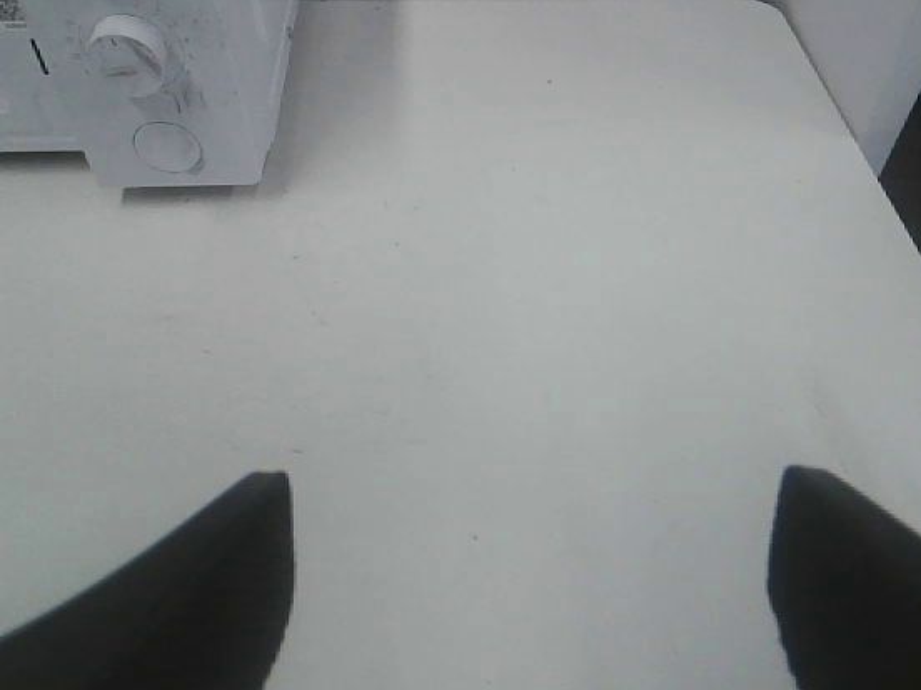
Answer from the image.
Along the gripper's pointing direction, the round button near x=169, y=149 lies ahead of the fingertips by 38.0cm.
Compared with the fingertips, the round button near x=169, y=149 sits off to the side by 19.8cm left.
